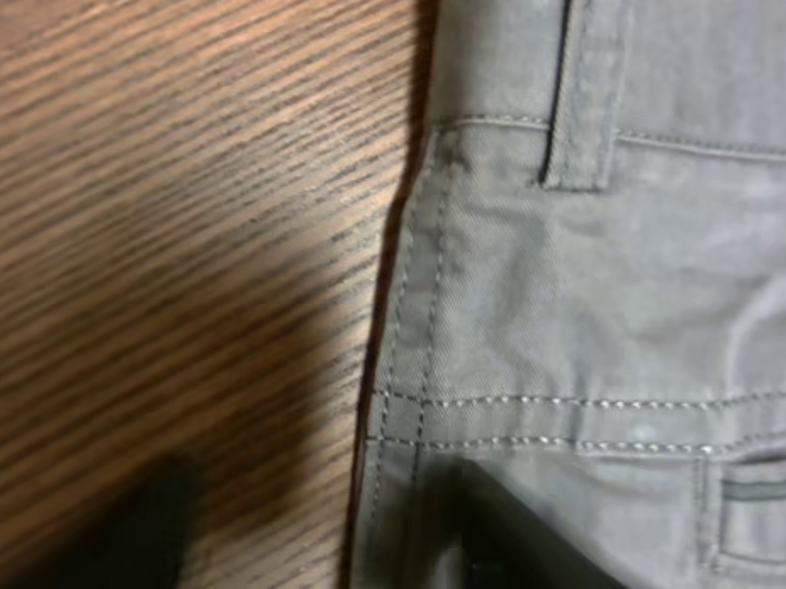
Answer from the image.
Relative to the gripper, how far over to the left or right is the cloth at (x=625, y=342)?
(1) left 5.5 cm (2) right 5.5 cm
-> 2
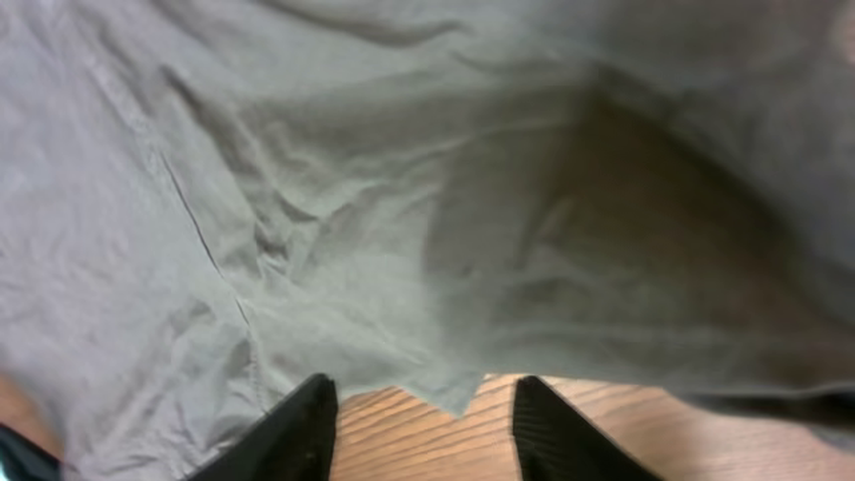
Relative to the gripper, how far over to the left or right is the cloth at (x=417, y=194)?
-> left 0.4 cm
